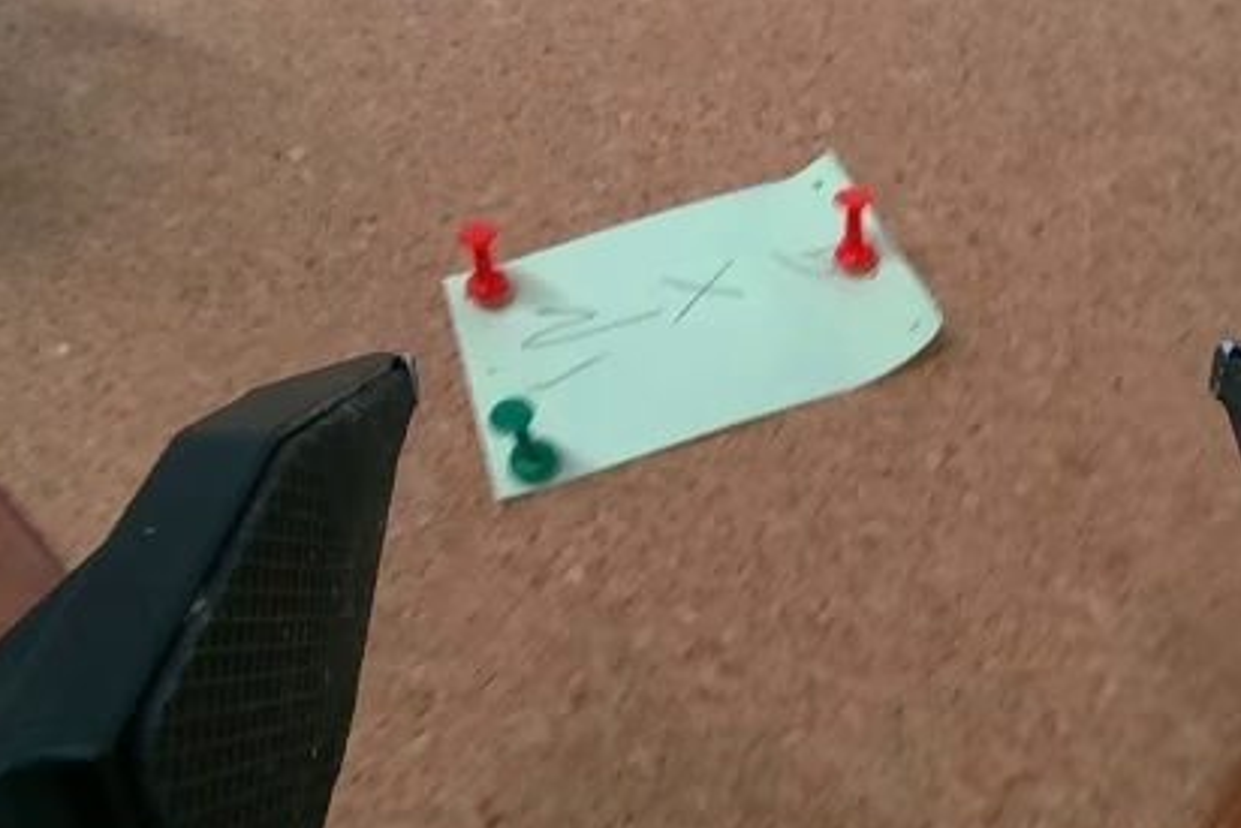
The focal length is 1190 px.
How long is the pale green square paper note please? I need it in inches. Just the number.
3.0
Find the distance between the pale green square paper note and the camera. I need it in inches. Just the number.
8.0
